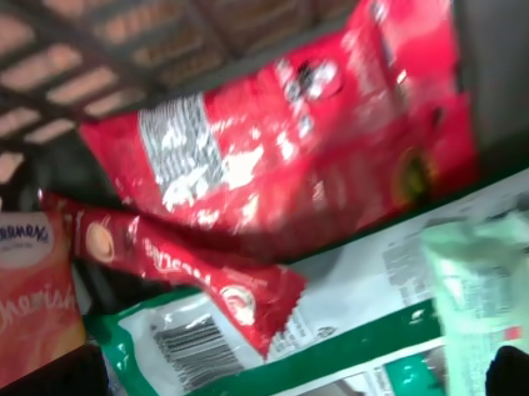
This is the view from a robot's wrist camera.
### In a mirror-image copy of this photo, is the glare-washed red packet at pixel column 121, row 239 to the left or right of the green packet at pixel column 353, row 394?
right

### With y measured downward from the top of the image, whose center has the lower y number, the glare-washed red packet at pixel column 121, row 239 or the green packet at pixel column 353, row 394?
the glare-washed red packet

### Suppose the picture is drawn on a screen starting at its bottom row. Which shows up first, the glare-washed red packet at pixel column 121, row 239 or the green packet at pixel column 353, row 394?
the green packet

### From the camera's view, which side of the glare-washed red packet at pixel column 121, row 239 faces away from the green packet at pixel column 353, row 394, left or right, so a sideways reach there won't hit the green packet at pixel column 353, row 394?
left

